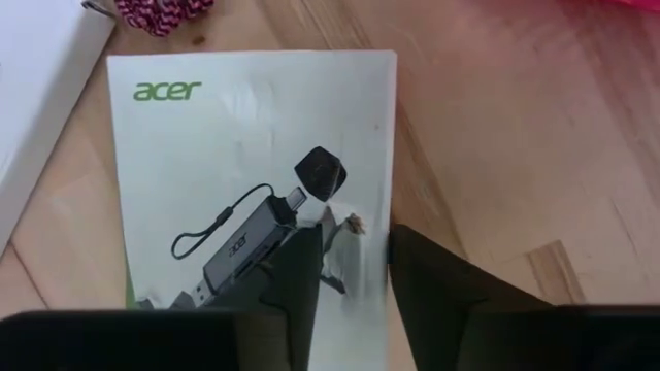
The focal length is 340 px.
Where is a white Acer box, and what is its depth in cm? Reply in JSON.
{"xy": [255, 130], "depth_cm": 10.4}
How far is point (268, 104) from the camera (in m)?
0.102
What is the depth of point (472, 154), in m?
0.103
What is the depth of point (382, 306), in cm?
10.8
